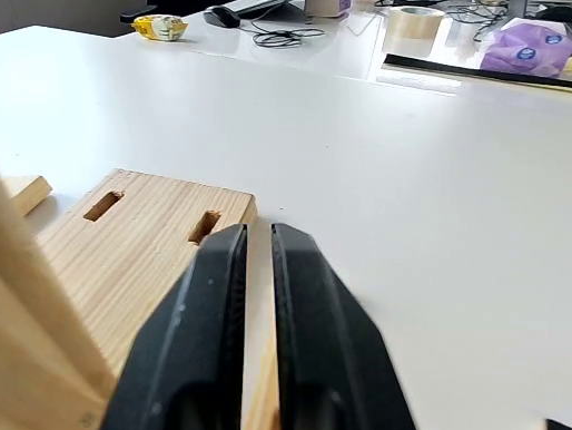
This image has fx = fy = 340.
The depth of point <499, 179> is 13.5 in.
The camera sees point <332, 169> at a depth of 13.8 in.
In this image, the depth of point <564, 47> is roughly 20.8 in.
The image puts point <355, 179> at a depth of 13.3 in.
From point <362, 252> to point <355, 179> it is 3.8 in.
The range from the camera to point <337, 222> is 11.4 in.
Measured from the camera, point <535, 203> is 12.5 in away.
